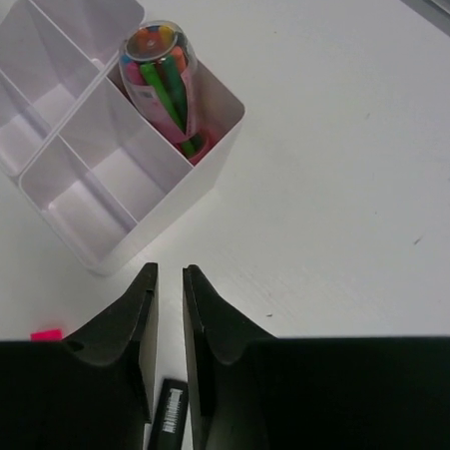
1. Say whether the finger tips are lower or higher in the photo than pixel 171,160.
lower
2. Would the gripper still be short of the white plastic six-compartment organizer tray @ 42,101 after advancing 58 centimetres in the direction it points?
no
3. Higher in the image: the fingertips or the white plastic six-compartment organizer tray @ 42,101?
the white plastic six-compartment organizer tray @ 42,101
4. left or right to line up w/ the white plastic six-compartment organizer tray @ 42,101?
left
